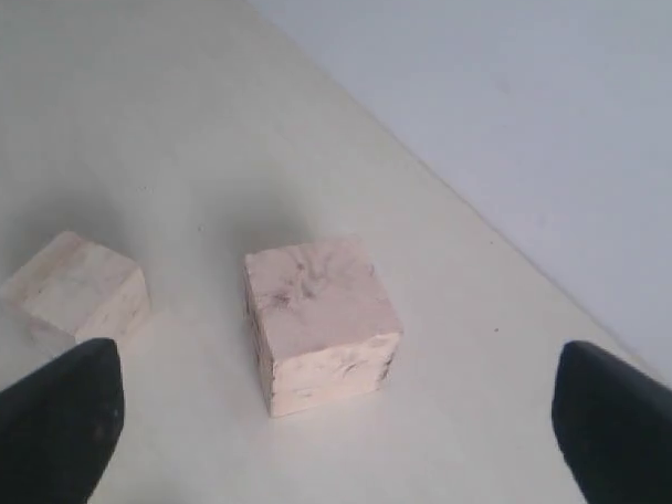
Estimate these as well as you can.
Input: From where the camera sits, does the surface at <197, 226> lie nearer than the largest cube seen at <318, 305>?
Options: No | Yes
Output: No
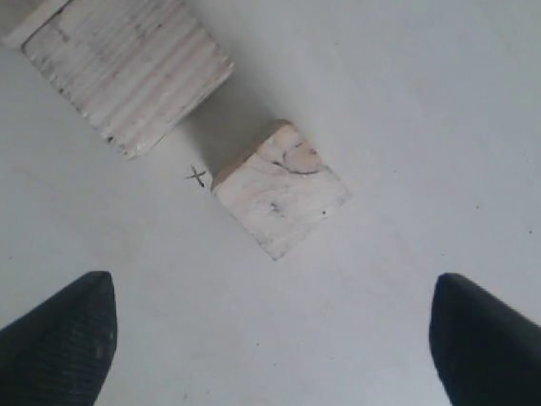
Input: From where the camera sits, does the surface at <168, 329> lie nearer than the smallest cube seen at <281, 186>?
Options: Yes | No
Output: No
